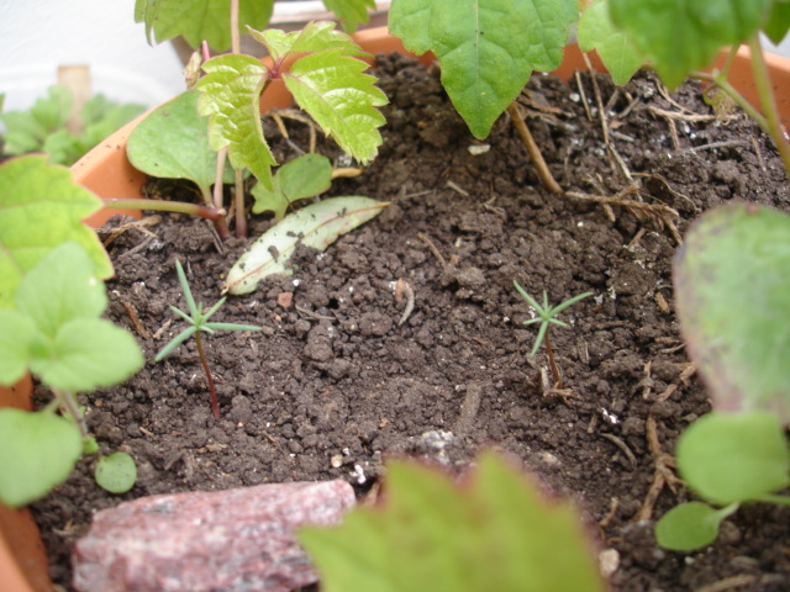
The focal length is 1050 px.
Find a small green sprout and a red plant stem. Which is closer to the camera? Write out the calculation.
Small green sprout: pixel (199, 328), depth ~ 22.5 cm
Red plant stem: pixel (174, 209), depth ~ 26.3 cm
Compare the depths: 22.5 < 26.3
Closer to the camera: small green sprout
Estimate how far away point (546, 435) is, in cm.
23.6
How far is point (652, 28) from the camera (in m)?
0.20
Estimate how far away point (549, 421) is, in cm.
24.0
